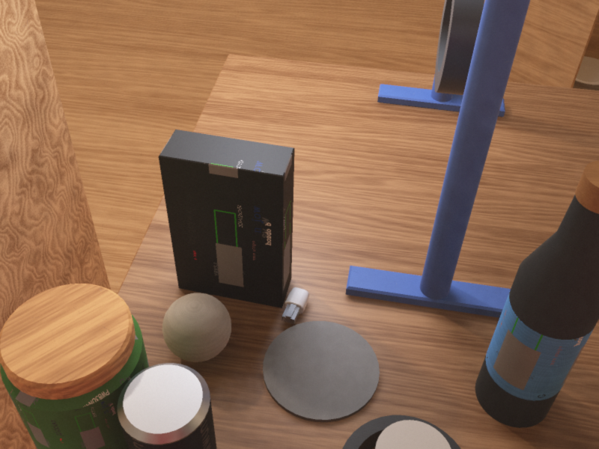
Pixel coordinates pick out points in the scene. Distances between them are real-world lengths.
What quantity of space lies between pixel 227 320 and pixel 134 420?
0.578 feet

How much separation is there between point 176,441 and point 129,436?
0.090 ft

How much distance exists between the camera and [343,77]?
2.925 feet

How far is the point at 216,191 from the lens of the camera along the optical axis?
1.692 feet

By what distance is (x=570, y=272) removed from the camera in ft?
1.346

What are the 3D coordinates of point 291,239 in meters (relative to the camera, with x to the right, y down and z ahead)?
(-0.007, 0.013, 0.582)

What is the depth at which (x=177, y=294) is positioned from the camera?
0.606 metres

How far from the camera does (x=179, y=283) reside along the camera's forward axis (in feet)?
1.986

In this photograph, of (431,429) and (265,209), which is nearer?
(431,429)

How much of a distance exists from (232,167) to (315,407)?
0.201 meters

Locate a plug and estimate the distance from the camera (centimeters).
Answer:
(295, 304), 58.5 centimeters

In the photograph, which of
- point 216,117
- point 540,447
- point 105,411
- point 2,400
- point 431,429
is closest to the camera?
point 431,429

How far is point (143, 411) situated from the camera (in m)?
0.370

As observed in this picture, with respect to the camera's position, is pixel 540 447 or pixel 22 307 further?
pixel 540 447

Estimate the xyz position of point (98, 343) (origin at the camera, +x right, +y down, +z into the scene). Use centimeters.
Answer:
(-11.8, 7.0, 38.5)

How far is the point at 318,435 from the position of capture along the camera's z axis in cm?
50.7

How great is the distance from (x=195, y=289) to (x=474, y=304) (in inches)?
10.01

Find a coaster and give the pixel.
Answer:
(320, 371)

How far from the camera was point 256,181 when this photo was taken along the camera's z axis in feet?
1.639
